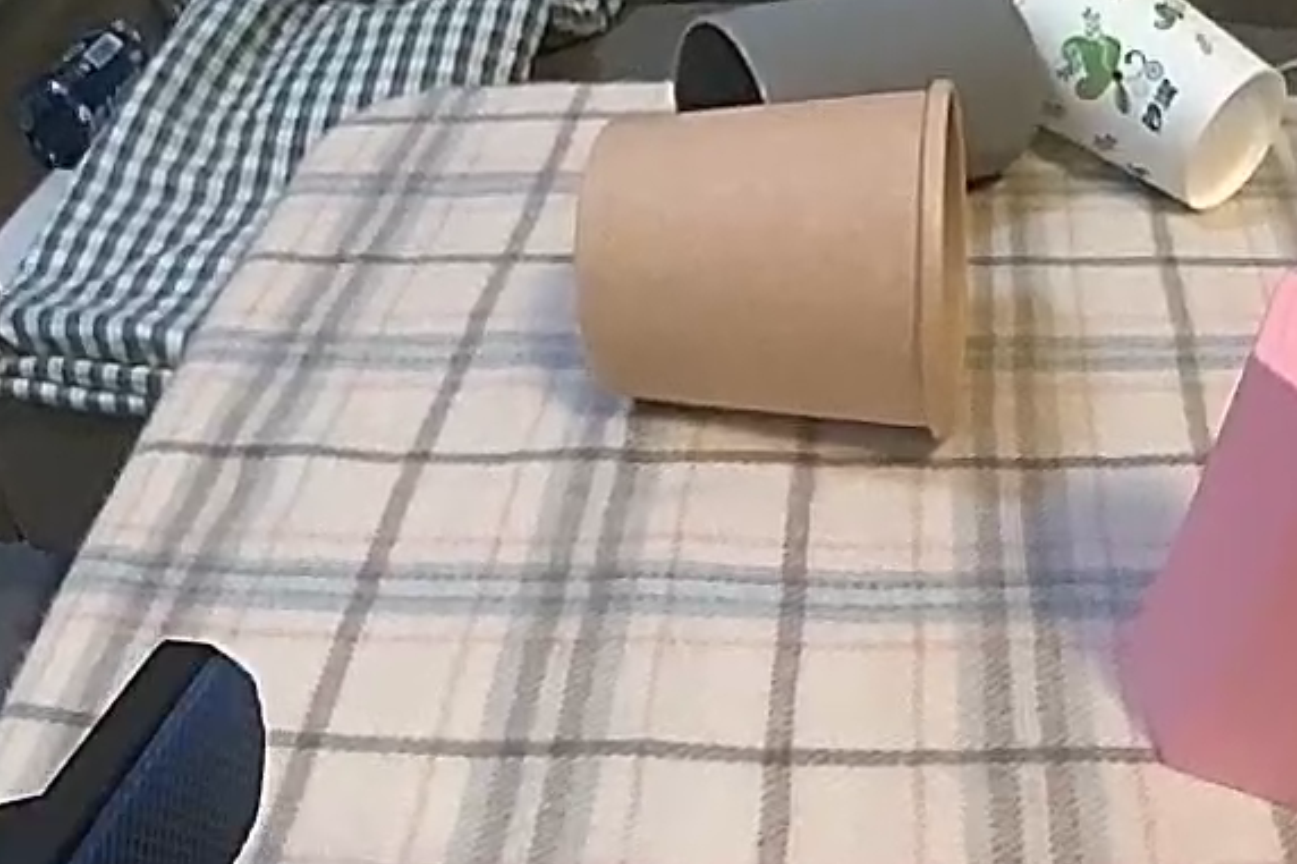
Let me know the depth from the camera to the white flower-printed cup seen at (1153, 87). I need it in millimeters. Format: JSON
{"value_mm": 429}
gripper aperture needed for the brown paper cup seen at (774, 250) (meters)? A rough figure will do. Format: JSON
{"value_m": 0.09}
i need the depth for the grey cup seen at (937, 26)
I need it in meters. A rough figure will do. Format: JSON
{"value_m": 0.42}
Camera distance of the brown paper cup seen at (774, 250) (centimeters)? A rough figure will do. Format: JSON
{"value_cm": 32}
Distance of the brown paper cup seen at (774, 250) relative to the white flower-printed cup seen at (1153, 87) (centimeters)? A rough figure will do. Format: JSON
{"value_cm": 17}
